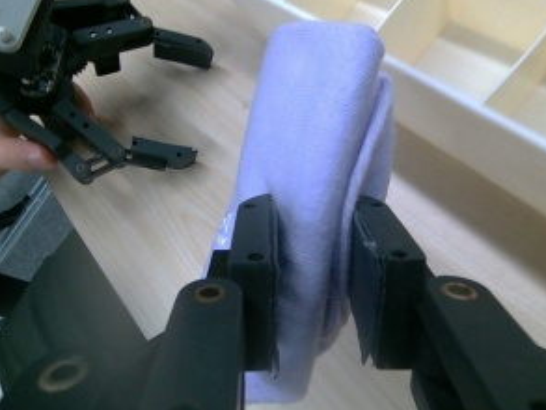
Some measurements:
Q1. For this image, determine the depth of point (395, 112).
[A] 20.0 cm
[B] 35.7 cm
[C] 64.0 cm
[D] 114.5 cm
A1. A

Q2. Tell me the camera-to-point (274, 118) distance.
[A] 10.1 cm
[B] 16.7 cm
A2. A

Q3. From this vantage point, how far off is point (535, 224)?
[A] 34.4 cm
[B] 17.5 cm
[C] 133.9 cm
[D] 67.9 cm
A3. B

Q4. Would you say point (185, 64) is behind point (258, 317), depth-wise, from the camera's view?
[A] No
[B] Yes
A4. B

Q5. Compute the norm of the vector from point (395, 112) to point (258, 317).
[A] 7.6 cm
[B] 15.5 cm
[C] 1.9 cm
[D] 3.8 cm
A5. B

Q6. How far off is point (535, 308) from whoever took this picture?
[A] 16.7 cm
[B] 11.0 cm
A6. A

